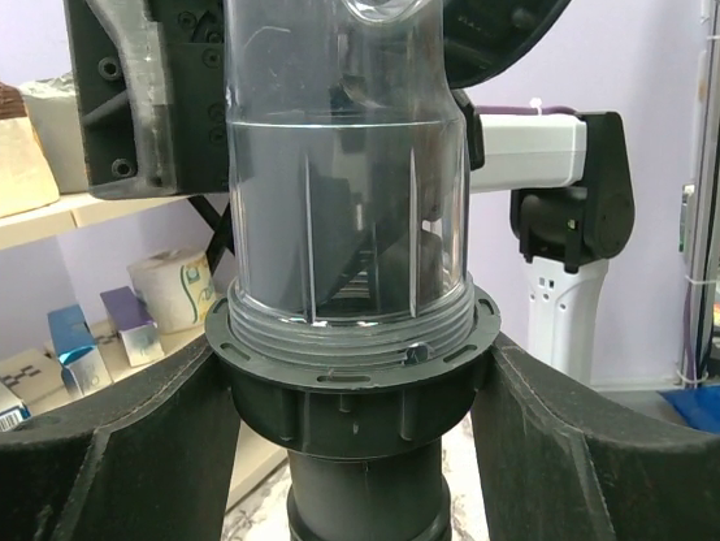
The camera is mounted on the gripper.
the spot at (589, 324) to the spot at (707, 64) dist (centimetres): 42.0
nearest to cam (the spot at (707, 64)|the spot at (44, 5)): spot at (707, 64)
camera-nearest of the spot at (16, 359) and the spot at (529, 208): spot at (529, 208)
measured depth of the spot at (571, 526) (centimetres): 6.6
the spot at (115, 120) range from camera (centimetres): 14.9
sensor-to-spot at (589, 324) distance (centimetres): 47.5
